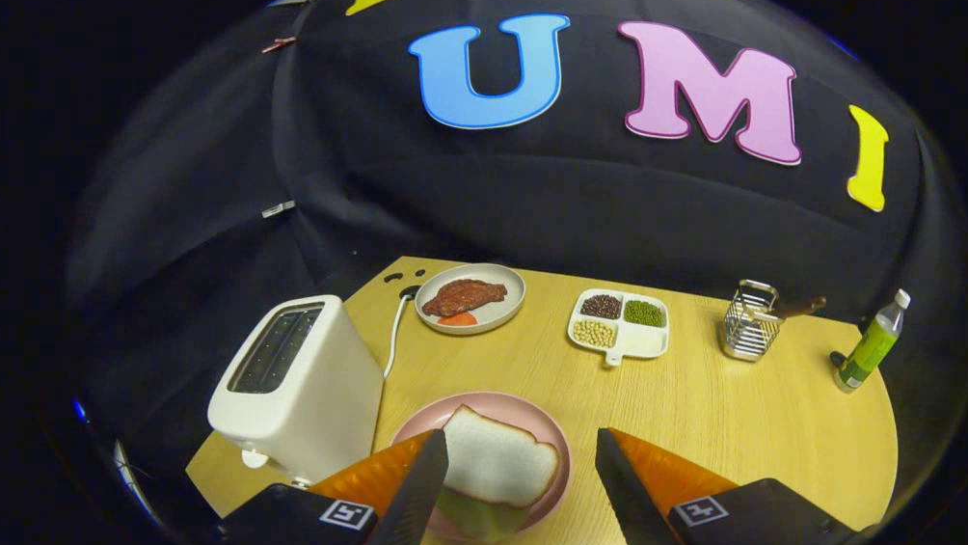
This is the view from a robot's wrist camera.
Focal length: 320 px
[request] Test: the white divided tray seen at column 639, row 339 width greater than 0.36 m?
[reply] No
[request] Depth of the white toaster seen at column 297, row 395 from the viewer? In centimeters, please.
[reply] 20.8 cm
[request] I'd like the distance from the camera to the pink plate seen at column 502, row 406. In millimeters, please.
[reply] 366 mm
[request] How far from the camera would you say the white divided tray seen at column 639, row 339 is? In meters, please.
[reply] 0.447 m
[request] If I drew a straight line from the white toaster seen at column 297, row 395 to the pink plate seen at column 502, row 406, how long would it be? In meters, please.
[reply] 0.234 m
